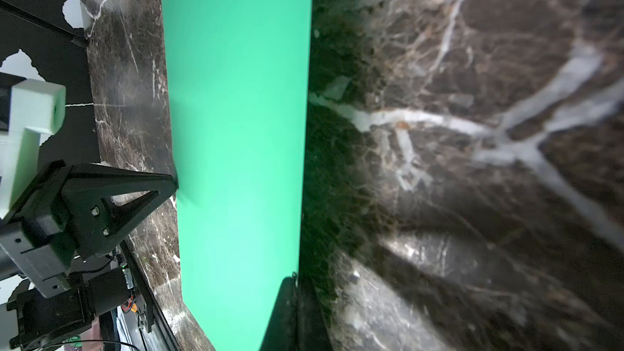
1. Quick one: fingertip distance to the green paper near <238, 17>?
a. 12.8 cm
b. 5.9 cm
a.
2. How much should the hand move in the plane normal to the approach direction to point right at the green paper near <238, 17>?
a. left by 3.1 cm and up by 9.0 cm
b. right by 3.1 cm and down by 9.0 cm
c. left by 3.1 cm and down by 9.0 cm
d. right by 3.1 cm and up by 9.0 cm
a.
